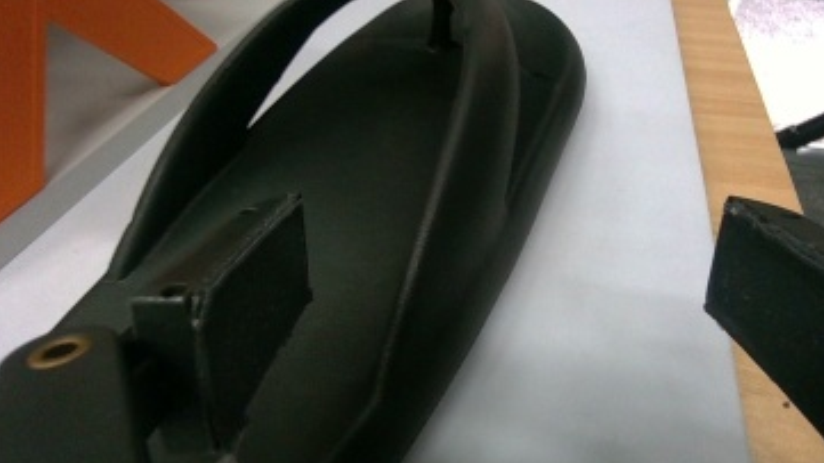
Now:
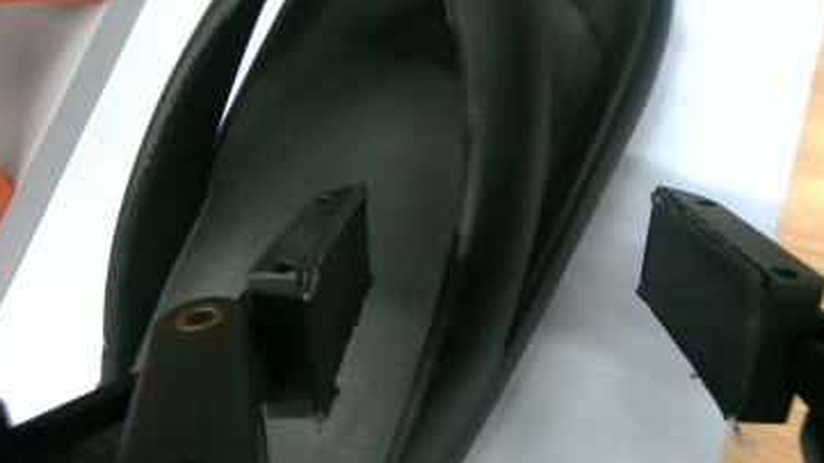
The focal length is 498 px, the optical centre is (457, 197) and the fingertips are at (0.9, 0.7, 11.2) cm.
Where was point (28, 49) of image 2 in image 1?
[89, 116]
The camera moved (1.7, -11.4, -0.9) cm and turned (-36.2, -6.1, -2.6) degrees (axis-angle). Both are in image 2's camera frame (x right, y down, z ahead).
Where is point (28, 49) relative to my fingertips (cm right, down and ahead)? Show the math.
In image 1: (89, 116)
Lens distortion: small
Corrected for the turn = (89, 116) rotated by (36.2, 6.1, 2.6) degrees = (56, -304)
Parallax in y = -304 - 49 = -353 px
Pixels from centre = -304 - 197 = -501 px
Depth = (focal length * move down - pixels from centre * move ahead) / parallax = (498 * (-11.4) - (-501) * (-0.9)) / (-353) = (-5677.2 - 450.9) / (-353) = -6128.1 / (-353) = 17.4 cm
Right of the camera ~ -15.2 cm
Down from the camera ~ -5.3 cm
Offset = (right, down, depth) - fingertips = (-15.2, -5.3, 17.4) - (0.9, 0.7, 11.2) = (-16.1, -6.0, 6.2) cm
Between the fingers? no
